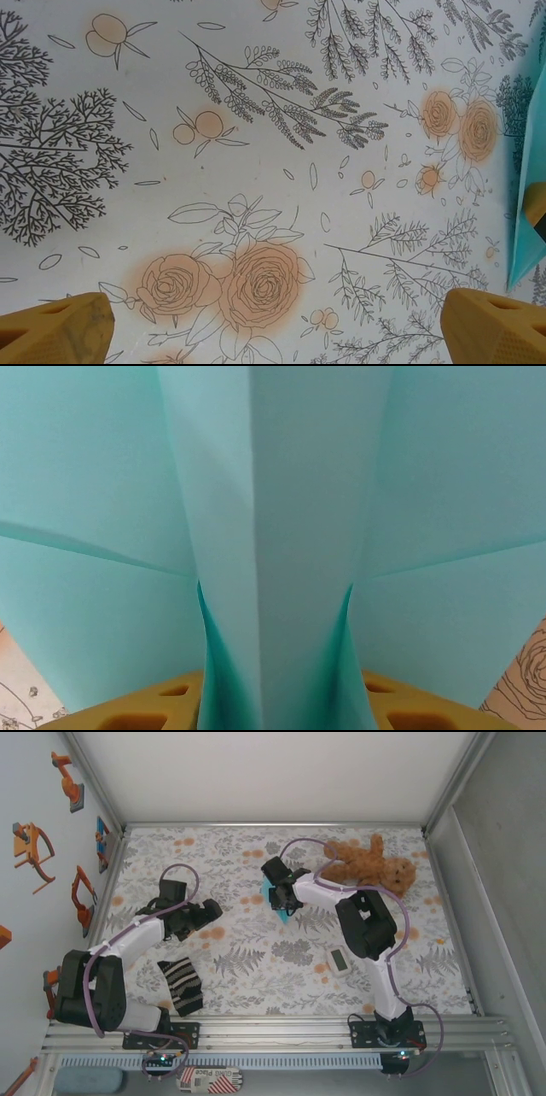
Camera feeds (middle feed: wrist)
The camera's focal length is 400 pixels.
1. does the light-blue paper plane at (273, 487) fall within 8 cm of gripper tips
yes
